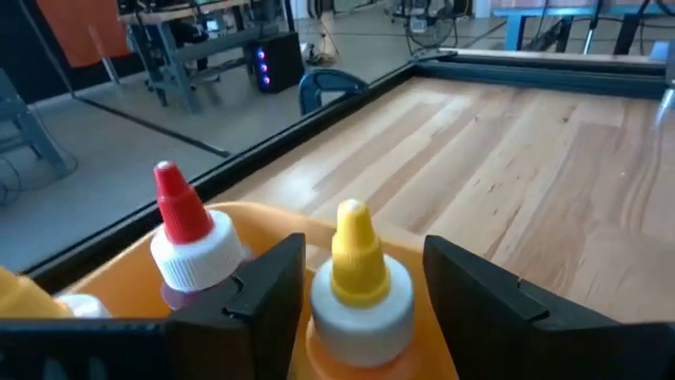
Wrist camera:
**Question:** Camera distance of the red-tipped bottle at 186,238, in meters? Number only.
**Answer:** 0.11

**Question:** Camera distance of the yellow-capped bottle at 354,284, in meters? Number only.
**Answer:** 0.08

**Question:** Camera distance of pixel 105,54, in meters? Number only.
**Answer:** 3.78

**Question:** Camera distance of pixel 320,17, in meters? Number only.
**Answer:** 4.70

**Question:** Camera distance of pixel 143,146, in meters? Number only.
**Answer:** 2.61

